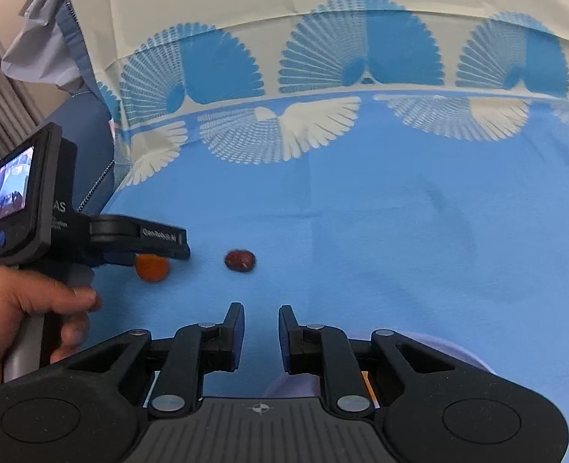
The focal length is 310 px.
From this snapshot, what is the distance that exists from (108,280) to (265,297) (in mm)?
206

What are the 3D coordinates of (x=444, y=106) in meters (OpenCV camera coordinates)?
(0.247, -0.191, 0.409)

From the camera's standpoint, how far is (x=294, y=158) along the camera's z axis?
0.41 metres

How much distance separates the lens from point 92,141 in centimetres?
44.8

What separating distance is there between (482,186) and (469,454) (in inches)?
13.36

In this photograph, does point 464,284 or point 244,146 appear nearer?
point 464,284

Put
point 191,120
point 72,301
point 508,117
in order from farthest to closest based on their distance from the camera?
point 191,120 → point 508,117 → point 72,301

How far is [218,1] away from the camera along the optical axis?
392mm

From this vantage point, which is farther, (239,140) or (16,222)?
(239,140)

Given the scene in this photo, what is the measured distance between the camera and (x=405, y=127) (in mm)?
399

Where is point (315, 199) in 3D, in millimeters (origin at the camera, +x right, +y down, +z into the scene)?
(35, -36, 353)

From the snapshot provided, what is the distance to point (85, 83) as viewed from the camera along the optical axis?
479mm

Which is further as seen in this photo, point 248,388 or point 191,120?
point 191,120

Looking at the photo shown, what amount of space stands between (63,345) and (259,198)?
10.64 inches

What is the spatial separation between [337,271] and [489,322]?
147 mm

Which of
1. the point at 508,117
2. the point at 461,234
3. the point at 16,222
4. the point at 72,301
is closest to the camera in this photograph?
the point at 16,222

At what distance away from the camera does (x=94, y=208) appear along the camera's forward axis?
449mm

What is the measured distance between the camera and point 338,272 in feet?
0.93

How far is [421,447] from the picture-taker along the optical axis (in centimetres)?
4.2

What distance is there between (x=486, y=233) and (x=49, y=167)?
361 millimetres

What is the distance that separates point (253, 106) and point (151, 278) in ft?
1.09

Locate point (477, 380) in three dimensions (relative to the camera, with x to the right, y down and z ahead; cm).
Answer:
(4.6, 3.4, 5.8)

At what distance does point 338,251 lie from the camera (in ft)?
0.98
